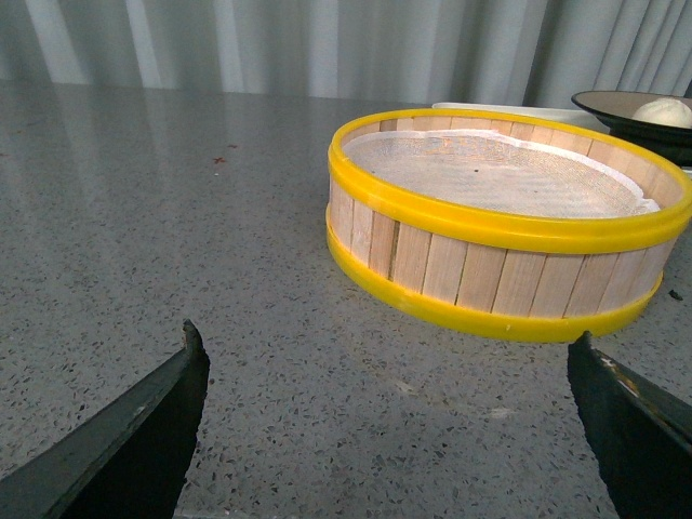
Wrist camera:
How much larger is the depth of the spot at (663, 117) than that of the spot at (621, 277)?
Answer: By about 184 mm.
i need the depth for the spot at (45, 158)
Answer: Looks like 419 mm.
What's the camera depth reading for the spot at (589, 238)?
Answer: Looks like 189 mm.
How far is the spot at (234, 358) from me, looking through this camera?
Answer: 200 mm.
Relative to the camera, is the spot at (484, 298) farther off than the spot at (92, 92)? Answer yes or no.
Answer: no
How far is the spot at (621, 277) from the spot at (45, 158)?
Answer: Somewhere around 490 mm.
